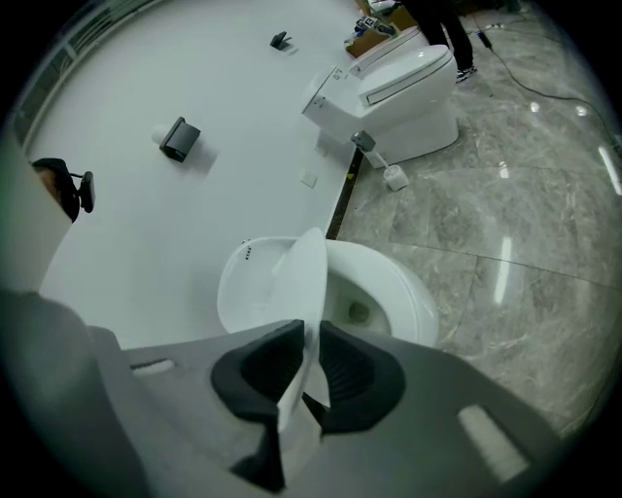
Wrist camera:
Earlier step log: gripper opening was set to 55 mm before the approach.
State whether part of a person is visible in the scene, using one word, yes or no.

Yes

Determine whether the toilet bowl @ (385, 292) is positioned farther from the camera than point (301, 196). Yes or no?

No.

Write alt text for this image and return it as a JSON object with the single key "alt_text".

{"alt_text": "Fisheye wrist-camera view of a gripper at the raised lid of a white toilet, with another toilet and a person's legs in the background."}

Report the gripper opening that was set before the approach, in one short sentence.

The gripper opening was set to 55 mm.

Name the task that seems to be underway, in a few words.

Moving a toilet lid

Estimate the camera's range to point (341, 226). Give it in centimeters. Number only.

103.8

